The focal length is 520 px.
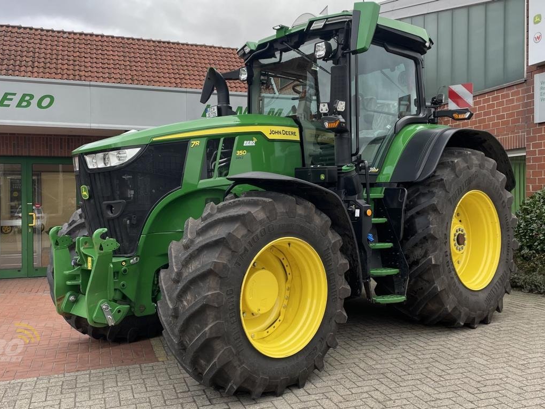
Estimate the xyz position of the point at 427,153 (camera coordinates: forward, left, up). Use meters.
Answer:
(4.74, -1.41, 0.46)

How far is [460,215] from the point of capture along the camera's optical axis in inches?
209

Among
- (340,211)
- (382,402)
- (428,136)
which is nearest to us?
(382,402)

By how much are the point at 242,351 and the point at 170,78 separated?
9787 mm

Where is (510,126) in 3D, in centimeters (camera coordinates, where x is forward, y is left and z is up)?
(860, -392, 128)

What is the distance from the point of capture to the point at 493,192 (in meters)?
5.25

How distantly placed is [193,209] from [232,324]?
111 centimetres

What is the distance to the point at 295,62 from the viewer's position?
4.71 m

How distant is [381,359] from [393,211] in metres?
1.28

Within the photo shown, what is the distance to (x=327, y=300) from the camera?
3.76 meters

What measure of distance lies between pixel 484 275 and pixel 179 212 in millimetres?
3145

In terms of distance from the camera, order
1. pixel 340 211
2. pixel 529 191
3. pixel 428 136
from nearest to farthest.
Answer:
pixel 340 211 → pixel 428 136 → pixel 529 191

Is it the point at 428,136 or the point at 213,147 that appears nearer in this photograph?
the point at 213,147

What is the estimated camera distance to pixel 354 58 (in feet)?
14.9

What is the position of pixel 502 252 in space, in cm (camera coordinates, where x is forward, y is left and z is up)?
(533, -235, -49)

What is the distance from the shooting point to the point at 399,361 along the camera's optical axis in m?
4.14

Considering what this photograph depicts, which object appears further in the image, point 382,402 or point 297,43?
point 297,43

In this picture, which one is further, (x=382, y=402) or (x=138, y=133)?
(x=138, y=133)

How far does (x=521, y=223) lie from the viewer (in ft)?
23.9

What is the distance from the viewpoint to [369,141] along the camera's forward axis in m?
4.80

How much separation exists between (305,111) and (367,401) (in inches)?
96.6

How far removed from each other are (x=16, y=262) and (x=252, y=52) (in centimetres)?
710

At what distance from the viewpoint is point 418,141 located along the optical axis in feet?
16.0
